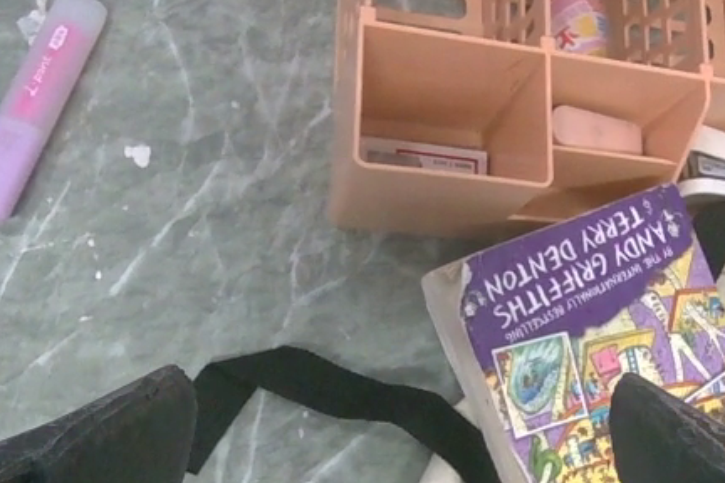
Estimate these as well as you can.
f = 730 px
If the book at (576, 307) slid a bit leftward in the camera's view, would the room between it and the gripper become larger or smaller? smaller
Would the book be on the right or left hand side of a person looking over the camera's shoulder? right
